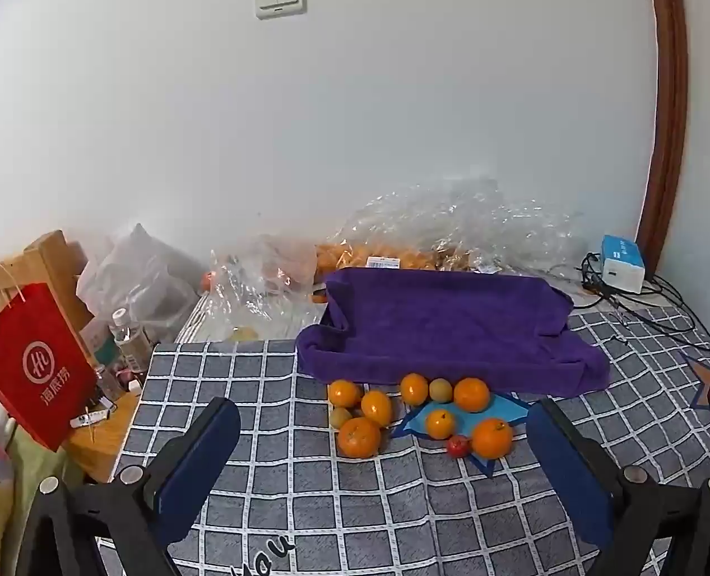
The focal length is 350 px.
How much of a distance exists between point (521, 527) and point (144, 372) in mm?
601

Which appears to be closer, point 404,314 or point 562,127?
point 404,314

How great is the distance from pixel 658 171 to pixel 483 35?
48.6cm

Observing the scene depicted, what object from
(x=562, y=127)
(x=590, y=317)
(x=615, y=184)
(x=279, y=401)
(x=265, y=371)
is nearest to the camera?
(x=279, y=401)

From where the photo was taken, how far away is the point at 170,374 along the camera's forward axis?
0.398m

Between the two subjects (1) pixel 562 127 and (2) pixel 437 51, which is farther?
(1) pixel 562 127

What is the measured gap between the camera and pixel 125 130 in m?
0.557

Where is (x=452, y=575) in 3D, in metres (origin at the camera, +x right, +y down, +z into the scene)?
(0.072, 0.228, 0.193)

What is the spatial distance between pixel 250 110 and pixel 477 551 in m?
0.706

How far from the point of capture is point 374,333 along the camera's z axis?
45.9cm

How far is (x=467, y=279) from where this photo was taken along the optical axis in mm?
521

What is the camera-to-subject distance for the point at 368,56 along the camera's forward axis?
49.9 cm

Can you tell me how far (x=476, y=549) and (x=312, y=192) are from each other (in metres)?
0.604

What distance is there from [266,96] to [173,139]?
210 mm

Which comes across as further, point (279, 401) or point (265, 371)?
point (265, 371)

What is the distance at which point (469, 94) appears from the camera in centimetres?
52.2

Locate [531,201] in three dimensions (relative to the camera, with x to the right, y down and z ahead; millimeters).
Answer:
(351, -179, 612)

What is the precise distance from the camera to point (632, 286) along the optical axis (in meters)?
0.496

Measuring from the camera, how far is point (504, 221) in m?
0.564

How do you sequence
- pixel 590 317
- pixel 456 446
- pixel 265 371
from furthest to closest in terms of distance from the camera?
1. pixel 590 317
2. pixel 265 371
3. pixel 456 446

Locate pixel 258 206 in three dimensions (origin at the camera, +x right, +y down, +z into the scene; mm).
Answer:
(-192, -161, 646)

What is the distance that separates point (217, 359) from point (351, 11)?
59.5 centimetres

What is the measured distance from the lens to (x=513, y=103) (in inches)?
20.53
